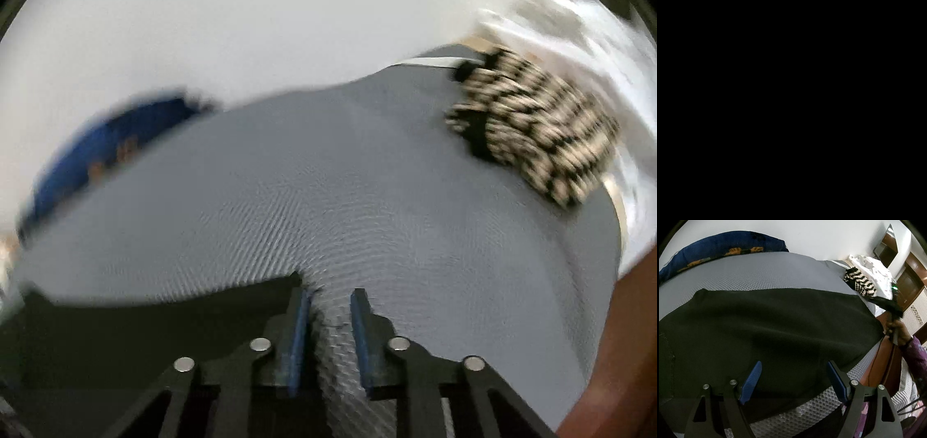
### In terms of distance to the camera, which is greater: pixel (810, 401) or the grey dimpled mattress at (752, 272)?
The farther one is the grey dimpled mattress at (752, 272).

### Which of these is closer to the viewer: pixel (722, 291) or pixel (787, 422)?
That would be pixel (787, 422).

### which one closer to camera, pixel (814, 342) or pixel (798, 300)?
Closer: pixel (814, 342)

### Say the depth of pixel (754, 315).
Roughly 16.6 cm from the viewpoint.

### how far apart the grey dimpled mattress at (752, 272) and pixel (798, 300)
I get 16.4 cm.

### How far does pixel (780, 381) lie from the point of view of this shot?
Roughly 12.5 cm.

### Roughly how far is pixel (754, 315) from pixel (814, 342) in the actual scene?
Close to 11.2 cm.

